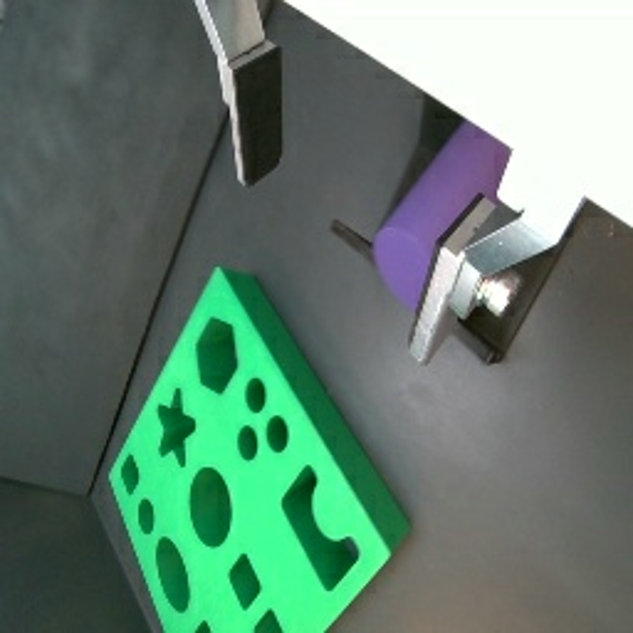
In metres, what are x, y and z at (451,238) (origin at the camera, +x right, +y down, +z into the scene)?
(0.040, -0.017, 0.109)

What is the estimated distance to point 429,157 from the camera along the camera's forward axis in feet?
0.99

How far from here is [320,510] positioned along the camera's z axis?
0.29m

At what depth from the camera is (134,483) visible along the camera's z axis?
1.373ft

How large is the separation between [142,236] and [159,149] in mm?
76

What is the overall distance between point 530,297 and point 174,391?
1.016 feet

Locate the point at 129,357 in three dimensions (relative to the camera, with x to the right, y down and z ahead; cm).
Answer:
(-22.1, 3.5, 47.5)

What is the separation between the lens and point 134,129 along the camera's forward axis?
402 millimetres

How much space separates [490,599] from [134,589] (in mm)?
405

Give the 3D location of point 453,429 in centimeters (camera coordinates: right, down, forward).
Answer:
(10.8, 6.2, 28.9)

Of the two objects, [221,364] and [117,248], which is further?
[117,248]

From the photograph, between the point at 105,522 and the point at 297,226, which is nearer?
the point at 297,226

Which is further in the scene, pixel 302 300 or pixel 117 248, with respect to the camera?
pixel 117 248

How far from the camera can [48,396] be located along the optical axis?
470 mm

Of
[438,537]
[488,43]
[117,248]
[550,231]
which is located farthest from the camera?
[117,248]

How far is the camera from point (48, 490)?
506mm

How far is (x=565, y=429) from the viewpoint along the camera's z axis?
0.829 feet

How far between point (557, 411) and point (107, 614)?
486 mm

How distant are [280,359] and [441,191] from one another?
0.541ft

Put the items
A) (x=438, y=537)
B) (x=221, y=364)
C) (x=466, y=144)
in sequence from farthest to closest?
(x=221, y=364) → (x=438, y=537) → (x=466, y=144)

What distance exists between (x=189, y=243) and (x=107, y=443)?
0.24 meters

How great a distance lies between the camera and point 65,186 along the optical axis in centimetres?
40.6

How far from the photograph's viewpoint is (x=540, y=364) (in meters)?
0.26
